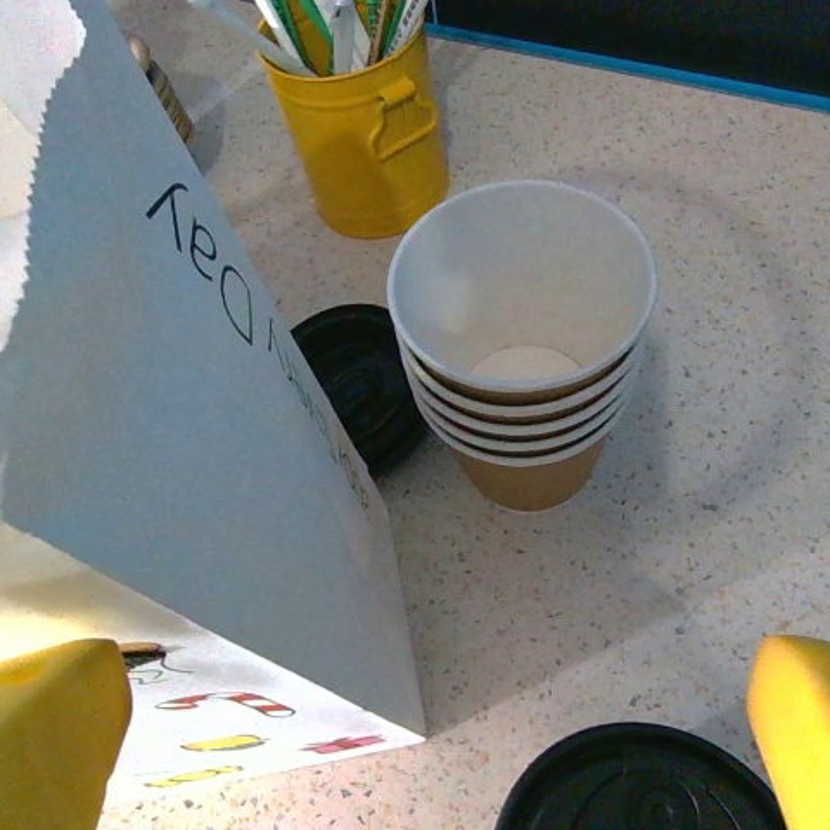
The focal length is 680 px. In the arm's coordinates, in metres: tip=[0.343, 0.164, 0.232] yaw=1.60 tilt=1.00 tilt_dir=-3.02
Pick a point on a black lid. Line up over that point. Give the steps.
Black lid: at (621, 777)
Spot straight below the gripper: (511, 771)
Error right in the image: about 0.035 m
Error up in the image: about -0.007 m
Image right, in the arm's axes = (cos(yaw), sin(yaw)) = (cos(1.60), sin(1.60)) = (-0.029, 1.000)
Image up, in the arm's axes = (-sin(yaw), cos(yaw)) = (-1.000, -0.029)
Move = error right * image right + error up * image up = 0.035 * (-0.029, 1.000) + (-0.007) * (-1.000, -0.029) = (0.006, 0.035) m
Goal = tip + move = (0.343, 0.164) + (0.006, 0.035) = (0.349, 0.199) m
Distance to move = sqrt(0.006^2 + 0.035^2) = 0.036 m
Already lined up (within 0.02 m)? 0.036 >= 0.02, so no
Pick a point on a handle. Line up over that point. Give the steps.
Handle: at (402, 90)
Spot straight below the gripper: (511, 771)
Error right in the image: about -0.031 m
Error up in the image: about 0.307 m
Image right, in the arm's axes = (cos(yaw), sin(yaw)) = (cos(1.60), sin(1.60)) = (-0.029, 1.000)
Image up, in the arm's axes = (-sin(yaw), cos(yaw)) = (-1.000, -0.029)
Move = error right * image right + error up * image up = -0.031 * (-0.029, 1.000) + 0.307 * (-1.000, -0.029) = (-0.306, -0.040) m
Goal = tip + move = (0.343, 0.164) + (-0.306, -0.040) = (0.037, 0.124) m
Distance to move = sqrt((-0.306)^2 + (-0.040)^2) = 0.309 m
Already lined up (within 0.02 m)? 0.309 >= 0.02, so no
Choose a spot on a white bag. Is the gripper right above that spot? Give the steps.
White bag: at (149, 433)
Spot straight below the gripper: (511, 771)
Error right in the image: about -0.043 m
Error up in the image: about 0.035 m
Image right, in the arm's axes = (cos(yaw), sin(yaw)) = (cos(1.60), sin(1.60)) = (-0.029, 1.000)
Image up, in the arm's axes = (-sin(yaw), cos(yaw)) = (-1.000, -0.029)
Move = error right * image right + error up * image up = -0.043 * (-0.029, 1.000) + 0.035 * (-1.000, -0.029) = (-0.034, -0.044) m
Goal = tip + move = (0.343, 0.164) + (-0.034, -0.044) = (0.309, 0.120) m
Distance to move = sqrt((-0.034)^2 + (-0.044)^2) = 0.056 m
Lined up (within 0.02 m)? 0.056 >= 0.02, so no
